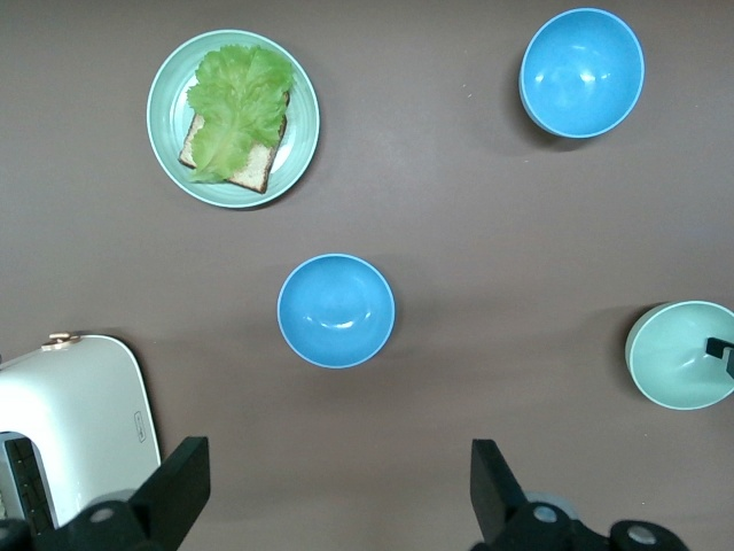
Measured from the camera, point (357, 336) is 21.6 inches away.
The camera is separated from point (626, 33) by 18.9 inches.
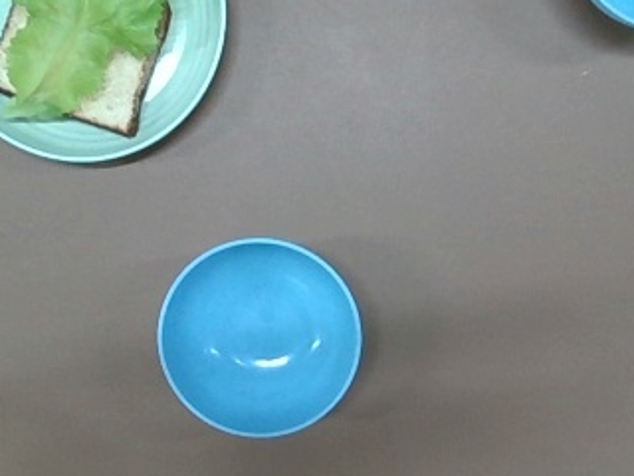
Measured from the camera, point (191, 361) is 21.2 inches away.
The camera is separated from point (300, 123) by 21.7 inches.
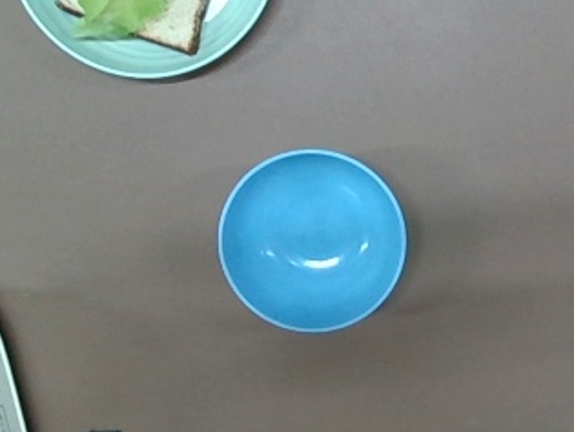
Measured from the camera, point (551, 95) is 20.5 inches away.
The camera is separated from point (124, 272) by 23.2 inches.
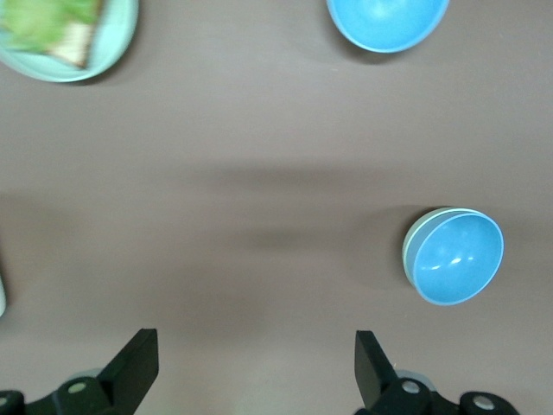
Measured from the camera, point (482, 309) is 21.3 inches away.
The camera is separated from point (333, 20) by 16.5 inches.
